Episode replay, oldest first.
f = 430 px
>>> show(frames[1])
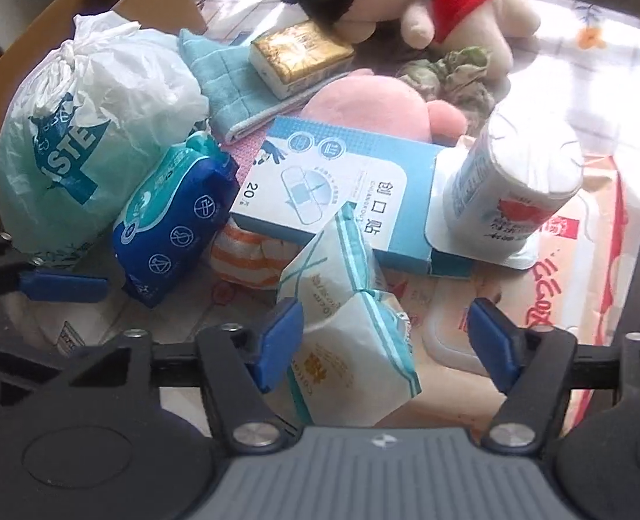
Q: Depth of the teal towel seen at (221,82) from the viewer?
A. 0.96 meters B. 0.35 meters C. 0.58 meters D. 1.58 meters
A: B. 0.35 meters
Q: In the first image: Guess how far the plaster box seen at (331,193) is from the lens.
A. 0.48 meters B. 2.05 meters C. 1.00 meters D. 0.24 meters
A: D. 0.24 meters
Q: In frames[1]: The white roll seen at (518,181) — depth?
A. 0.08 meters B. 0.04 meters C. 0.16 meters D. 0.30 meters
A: C. 0.16 meters
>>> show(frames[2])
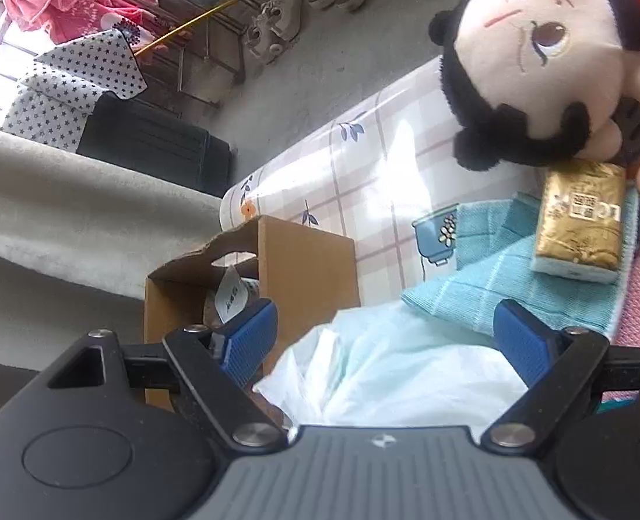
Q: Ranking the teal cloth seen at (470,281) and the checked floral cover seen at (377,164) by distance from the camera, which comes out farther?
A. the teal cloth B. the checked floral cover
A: B. the checked floral cover
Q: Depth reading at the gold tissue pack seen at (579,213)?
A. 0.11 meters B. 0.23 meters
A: B. 0.23 meters
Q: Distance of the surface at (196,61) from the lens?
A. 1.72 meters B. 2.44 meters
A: A. 1.72 meters
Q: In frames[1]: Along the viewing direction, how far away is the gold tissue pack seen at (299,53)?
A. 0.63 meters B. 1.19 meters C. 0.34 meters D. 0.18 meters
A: C. 0.34 meters
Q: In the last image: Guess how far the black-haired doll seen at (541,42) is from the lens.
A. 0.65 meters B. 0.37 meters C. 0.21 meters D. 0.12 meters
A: C. 0.21 meters
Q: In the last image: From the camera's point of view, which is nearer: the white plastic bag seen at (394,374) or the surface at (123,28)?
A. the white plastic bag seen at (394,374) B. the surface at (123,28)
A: A. the white plastic bag seen at (394,374)
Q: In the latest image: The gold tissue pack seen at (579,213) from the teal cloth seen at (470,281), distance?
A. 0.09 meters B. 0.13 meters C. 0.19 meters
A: A. 0.09 meters
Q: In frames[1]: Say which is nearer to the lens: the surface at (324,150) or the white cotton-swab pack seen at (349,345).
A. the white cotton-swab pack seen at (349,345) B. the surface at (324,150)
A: A. the white cotton-swab pack seen at (349,345)
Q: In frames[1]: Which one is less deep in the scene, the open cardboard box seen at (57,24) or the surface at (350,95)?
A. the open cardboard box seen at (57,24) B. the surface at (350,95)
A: B. the surface at (350,95)
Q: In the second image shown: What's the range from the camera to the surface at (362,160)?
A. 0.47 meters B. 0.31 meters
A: A. 0.47 meters
